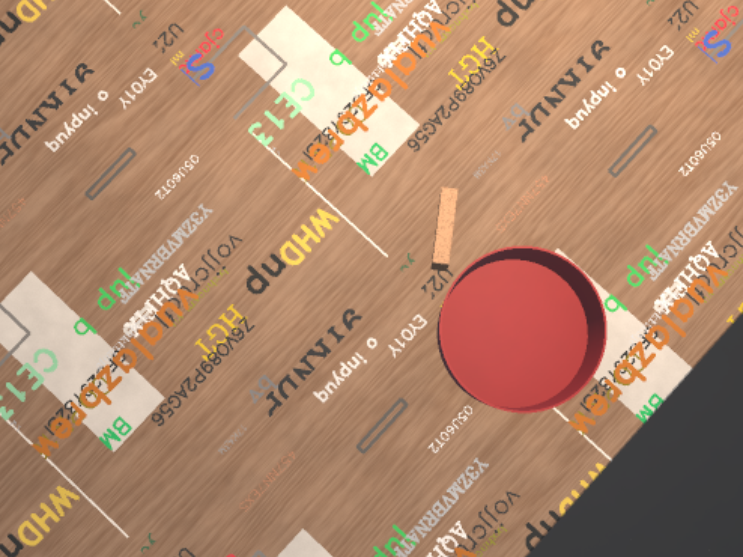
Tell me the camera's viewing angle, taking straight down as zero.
~8 degrees

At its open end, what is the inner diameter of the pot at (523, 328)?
~5.9 inches

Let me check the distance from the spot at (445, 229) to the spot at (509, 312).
~4.3 inches

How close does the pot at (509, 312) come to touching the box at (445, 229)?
~0.6 inches

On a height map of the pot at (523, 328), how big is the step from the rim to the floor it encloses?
~2.6 inches

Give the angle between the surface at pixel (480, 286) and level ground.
~0 degrees

